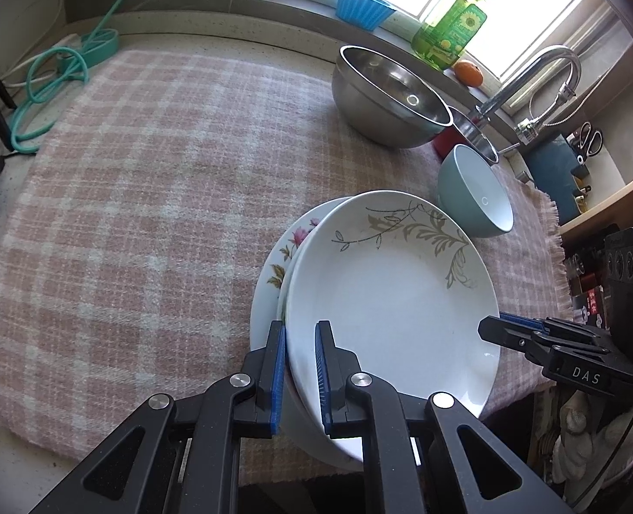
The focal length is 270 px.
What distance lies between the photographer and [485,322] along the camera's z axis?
0.177 meters

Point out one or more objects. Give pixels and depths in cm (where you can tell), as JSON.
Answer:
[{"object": "steel bowl", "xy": [388, 98], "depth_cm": 19.9}, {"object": "blue cup", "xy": [364, 6]}, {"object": "flower plate", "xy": [282, 257]}, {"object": "tap", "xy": [531, 75]}, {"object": "orange fruit", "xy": [469, 73], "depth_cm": 41.6}, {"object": "leaf plate", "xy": [392, 310], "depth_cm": 17.8}]

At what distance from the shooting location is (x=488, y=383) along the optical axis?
0.520 ft

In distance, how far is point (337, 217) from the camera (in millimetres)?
155

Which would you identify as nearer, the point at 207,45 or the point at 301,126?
the point at 301,126

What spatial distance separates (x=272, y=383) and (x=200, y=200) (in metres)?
0.150

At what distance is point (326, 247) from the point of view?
0.155 metres

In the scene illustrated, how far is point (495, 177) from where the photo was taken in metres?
0.270

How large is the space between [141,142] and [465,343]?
317 mm

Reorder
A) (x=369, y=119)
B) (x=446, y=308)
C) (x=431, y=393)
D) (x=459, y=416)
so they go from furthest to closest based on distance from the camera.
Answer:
(x=369, y=119) > (x=446, y=308) > (x=431, y=393) > (x=459, y=416)

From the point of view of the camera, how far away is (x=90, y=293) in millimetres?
126

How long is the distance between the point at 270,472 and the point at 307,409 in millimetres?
81

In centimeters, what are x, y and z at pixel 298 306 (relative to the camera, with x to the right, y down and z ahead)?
(-0.9, 2.4, 12.9)

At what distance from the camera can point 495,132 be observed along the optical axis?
0.522 metres

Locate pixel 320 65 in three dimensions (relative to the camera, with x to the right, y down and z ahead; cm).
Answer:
(1.2, -34.0, 38.1)

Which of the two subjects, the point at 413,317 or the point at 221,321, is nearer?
the point at 221,321

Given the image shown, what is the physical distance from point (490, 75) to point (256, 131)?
0.760 m

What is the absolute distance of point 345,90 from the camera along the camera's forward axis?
223 mm
